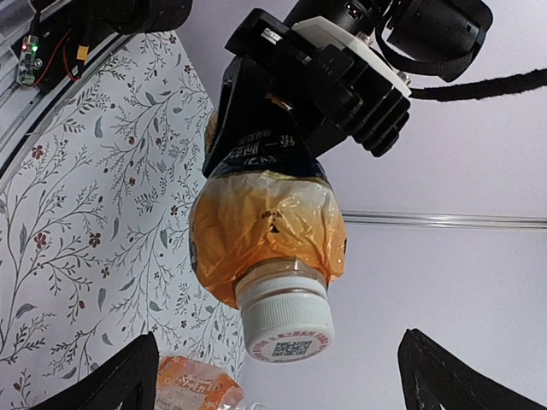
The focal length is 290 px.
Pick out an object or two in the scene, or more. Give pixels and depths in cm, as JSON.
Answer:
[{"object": "white bottle cap", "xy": [286, 320], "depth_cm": 7.8}]

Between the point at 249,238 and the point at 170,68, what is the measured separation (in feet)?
1.432

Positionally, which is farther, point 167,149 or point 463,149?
point 463,149

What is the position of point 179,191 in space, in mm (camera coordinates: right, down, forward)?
(-159, -20, 471)

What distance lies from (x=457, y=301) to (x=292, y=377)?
495mm

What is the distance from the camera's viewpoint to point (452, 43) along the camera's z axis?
148 mm

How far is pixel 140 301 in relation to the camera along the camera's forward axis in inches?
15.01

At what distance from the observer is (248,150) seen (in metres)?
0.124

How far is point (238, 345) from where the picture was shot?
689 mm

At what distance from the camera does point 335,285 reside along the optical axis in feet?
2.606

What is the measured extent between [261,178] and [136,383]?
0.273ft

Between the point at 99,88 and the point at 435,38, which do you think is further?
the point at 99,88

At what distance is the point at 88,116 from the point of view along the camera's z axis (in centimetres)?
28.8

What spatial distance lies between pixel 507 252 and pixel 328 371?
635mm

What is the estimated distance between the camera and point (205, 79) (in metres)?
0.559

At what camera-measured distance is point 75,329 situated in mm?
269

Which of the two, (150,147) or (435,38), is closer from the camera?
(435,38)

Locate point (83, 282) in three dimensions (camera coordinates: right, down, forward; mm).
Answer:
(-229, 94, 289)
